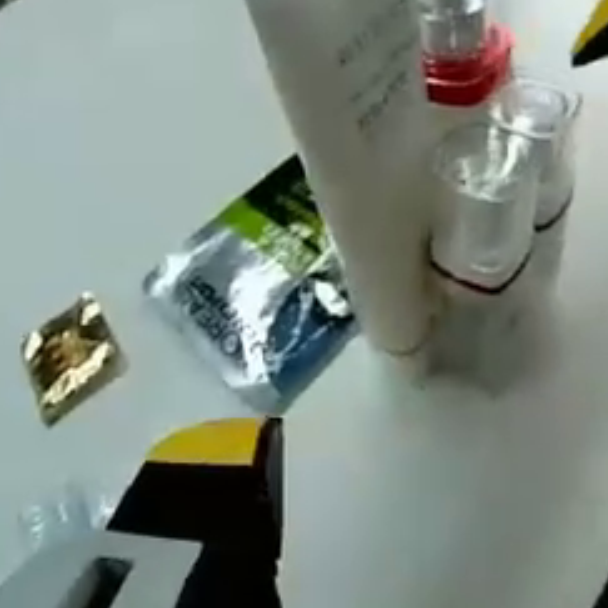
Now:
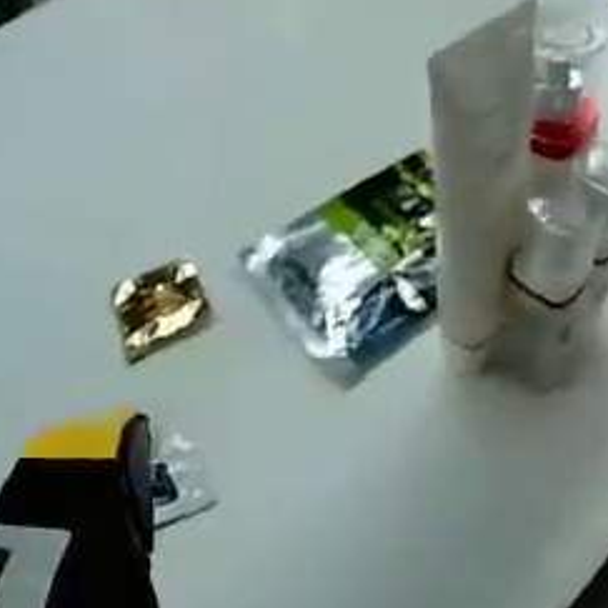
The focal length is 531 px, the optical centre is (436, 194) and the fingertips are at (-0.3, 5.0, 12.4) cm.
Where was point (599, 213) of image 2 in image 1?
[530, 166]
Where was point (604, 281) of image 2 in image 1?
[550, 252]
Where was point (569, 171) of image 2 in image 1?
[484, 120]
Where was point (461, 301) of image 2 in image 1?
[377, 296]
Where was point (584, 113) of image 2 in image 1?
[492, 44]
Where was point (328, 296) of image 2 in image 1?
[240, 314]
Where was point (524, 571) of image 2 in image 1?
out of view
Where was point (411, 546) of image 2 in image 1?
[375, 599]
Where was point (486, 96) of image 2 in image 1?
[345, 22]
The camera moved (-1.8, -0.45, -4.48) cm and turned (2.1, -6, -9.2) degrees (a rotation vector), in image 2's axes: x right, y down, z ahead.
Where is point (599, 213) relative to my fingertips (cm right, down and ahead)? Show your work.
Same point in image 1: (530, 166)
Lens distortion: too large to triangulate
Estimated depth ≈ 18.7 cm
Right of the camera ≈ 5.9 cm
Down from the camera ≈ 0.7 cm
Offset = (right, down, depth) - fingertips = (5.9, 0.7, 18.7) - (-0.3, 5.0, 12.4) = (6.2, -4.3, 6.3) cm
Between the fingers? no
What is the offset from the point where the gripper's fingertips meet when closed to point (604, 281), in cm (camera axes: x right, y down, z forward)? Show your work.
Same point in image 1: (550, 252)
Lens distortion: too large to triangulate
Estimated depth ≈ 23.1 cm
Right of the camera ≈ 7.6 cm
Down from the camera ≈ 4.0 cm
Offset = (right, down, depth) - fingertips = (7.6, 4.0, 23.1) - (-0.3, 5.0, 12.4) = (7.9, -1.0, 10.7) cm
Between the fingers? no
